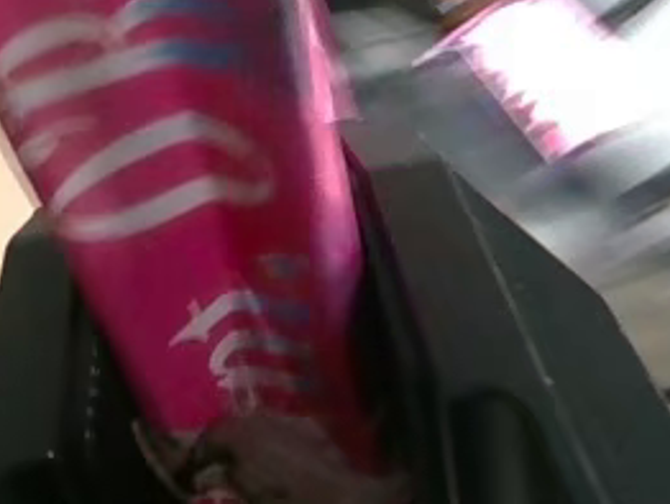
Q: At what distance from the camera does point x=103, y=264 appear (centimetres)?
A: 6.1
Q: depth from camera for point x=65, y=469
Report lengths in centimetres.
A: 6.0
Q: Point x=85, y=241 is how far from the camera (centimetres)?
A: 6.1
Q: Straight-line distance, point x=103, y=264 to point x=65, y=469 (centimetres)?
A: 1.2
